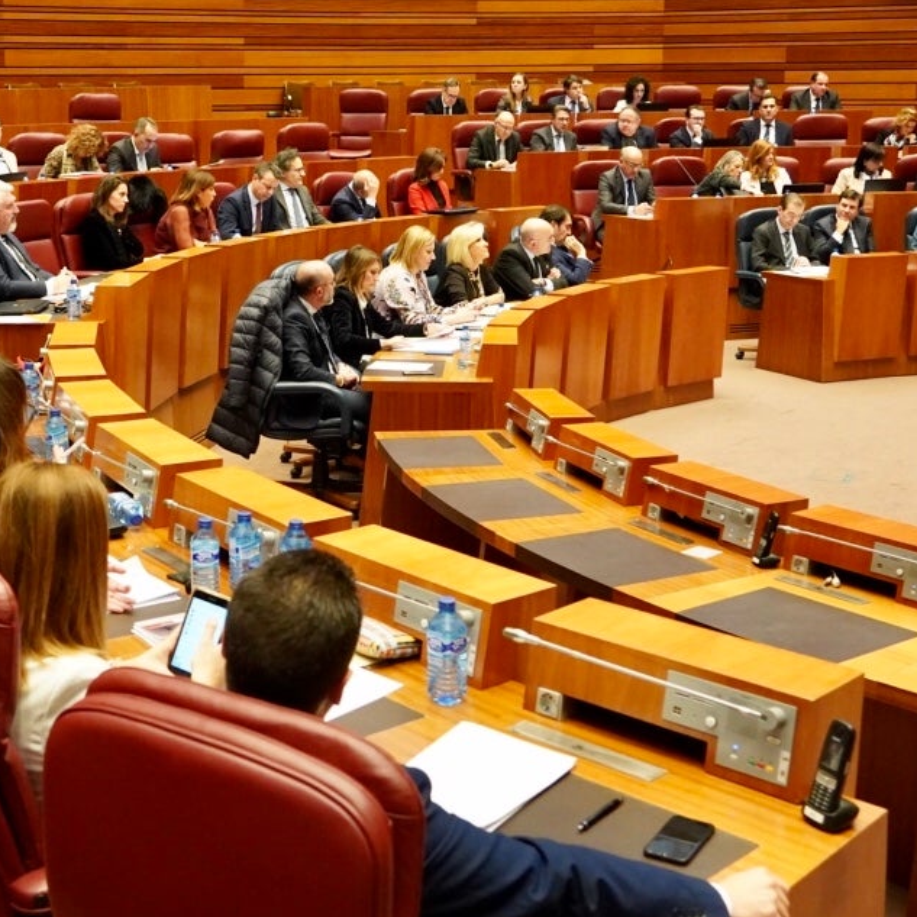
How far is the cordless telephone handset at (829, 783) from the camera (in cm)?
197.1
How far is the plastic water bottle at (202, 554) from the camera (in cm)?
293.9
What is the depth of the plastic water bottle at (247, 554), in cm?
285.9
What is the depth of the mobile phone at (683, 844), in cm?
188.6
